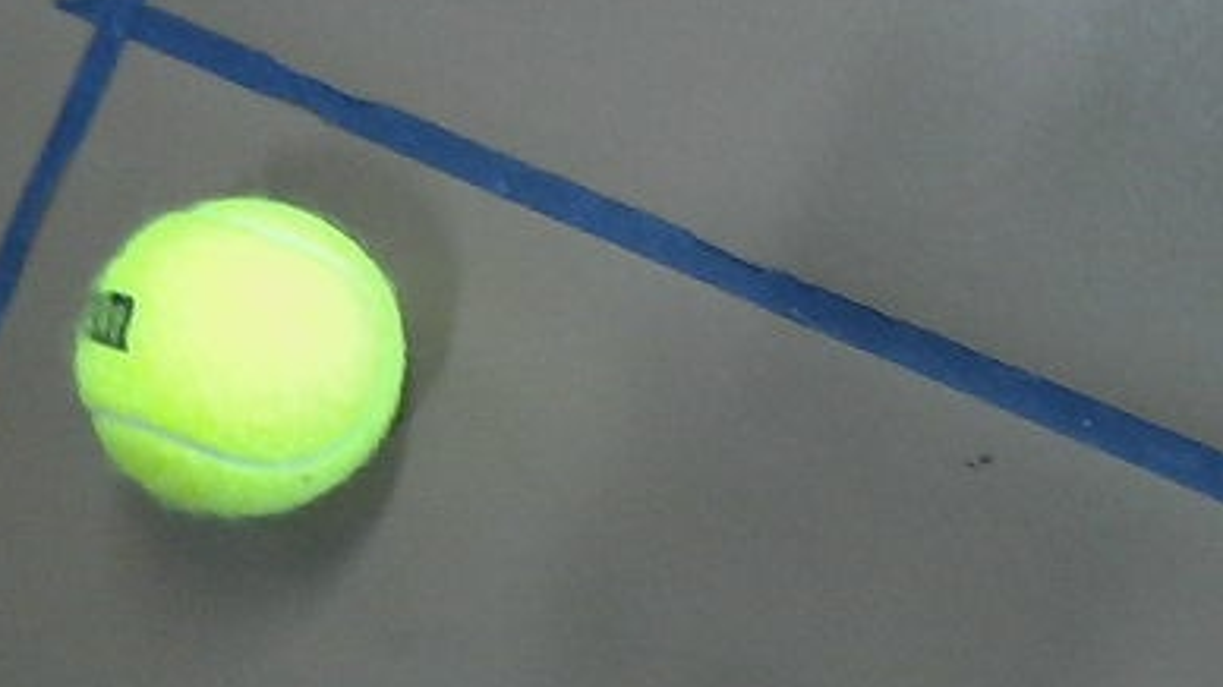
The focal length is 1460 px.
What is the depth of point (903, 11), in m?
0.34
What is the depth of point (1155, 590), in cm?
31.9
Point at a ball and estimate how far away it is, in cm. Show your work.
Pixel: (244, 348)
Endpoints: (241, 200), (241, 515)
Apparent span = 515 - 200 = 315 px
Physical span: about 6.6 cm
Distance from the camera = focal length * physical span / apparent span = 1460 * 6.6 / 315 = 30.6 cm
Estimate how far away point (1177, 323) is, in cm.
32.2
